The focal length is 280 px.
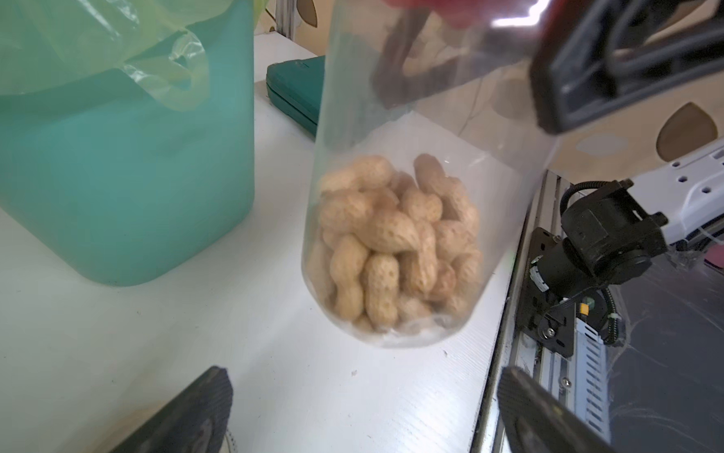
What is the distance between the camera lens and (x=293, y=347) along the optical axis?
0.889 ft

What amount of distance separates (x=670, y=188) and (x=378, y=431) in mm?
365

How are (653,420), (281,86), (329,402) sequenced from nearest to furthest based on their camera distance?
(329,402) → (653,420) → (281,86)

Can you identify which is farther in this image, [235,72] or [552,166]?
[552,166]

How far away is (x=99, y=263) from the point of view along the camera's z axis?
224mm

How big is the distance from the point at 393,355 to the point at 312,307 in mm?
99

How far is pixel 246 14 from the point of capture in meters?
0.18

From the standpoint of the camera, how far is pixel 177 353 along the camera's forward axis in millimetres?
246

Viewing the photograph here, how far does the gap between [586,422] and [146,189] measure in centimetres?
45.9

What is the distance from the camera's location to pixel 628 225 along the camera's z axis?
288mm

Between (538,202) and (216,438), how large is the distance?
1.920 feet

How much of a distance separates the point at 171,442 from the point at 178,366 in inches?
8.49

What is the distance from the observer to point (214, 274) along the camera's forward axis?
294 mm

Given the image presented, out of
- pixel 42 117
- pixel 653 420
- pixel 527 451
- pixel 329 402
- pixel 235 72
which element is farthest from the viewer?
pixel 653 420

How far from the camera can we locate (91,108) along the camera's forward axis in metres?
0.14

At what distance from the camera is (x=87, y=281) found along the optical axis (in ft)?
0.86

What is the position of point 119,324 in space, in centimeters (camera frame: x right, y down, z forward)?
(-21.8, 8.2, 24.8)

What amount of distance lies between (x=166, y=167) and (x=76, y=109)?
63 millimetres

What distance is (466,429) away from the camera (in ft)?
0.86

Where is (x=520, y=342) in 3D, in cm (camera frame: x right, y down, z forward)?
(19.2, 13.1, 33.1)

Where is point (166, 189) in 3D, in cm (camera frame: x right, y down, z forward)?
(-15.1, -2.7, 21.3)

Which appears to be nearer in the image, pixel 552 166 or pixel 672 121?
pixel 672 121

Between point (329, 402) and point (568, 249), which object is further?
point (568, 249)
